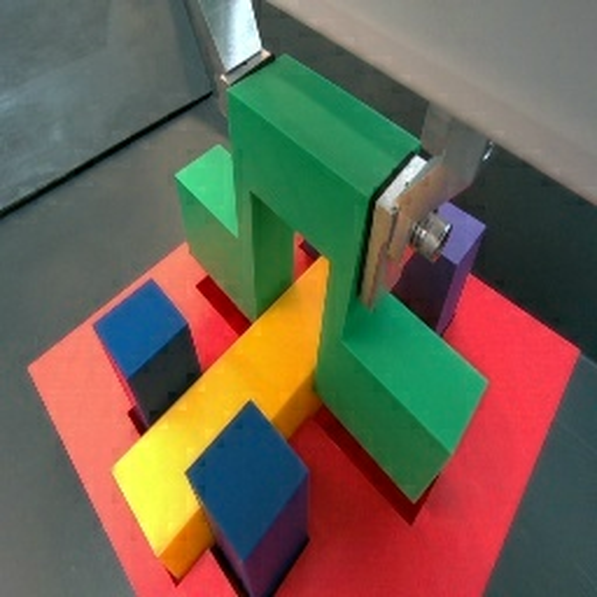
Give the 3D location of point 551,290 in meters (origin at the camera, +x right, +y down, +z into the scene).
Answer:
(0.197, -0.004, 0.274)

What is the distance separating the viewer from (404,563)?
158mm

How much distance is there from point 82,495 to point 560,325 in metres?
0.351

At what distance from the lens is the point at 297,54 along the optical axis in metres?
0.378

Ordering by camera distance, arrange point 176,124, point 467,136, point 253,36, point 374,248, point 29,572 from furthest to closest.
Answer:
point 176,124
point 29,572
point 253,36
point 374,248
point 467,136

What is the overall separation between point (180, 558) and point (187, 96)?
0.428 meters

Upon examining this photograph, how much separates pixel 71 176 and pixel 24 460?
0.252 metres

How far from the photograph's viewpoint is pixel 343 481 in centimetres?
17.6

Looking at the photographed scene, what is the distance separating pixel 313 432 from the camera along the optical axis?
7.44 inches

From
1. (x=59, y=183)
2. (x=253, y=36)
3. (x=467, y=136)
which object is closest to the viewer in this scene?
(x=467, y=136)

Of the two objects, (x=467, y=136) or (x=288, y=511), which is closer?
(x=467, y=136)

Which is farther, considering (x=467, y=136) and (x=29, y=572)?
(x=29, y=572)

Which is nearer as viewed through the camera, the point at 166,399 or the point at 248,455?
the point at 248,455

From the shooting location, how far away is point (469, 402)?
0.129 m

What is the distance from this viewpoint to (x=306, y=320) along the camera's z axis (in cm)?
19.0

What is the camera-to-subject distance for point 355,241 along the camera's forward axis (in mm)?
108

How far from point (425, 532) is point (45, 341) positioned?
0.289m

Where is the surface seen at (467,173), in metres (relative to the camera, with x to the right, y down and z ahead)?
(0.044, -0.023, 0.090)

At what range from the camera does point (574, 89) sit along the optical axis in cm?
5.4

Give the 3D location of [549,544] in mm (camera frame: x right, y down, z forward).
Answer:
(149, 107, 209)

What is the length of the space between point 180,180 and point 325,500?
0.136m

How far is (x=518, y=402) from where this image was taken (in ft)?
0.639

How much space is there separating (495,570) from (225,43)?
0.241 m
